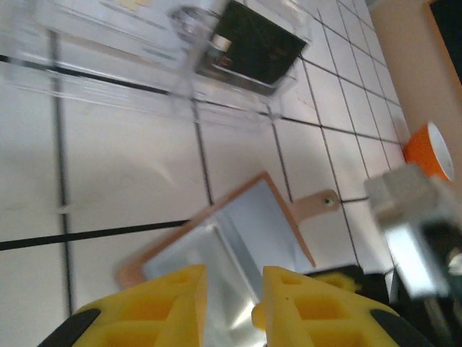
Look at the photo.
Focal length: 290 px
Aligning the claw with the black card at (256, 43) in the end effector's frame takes 1.8 cm right and 6.6 cm up.
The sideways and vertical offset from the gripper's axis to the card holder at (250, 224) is 1.4 cm right and 6.7 cm down.
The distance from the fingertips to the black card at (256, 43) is 17.8 cm.
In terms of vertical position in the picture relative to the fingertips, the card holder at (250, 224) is further up.
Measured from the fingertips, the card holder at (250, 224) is 13.9 cm away.
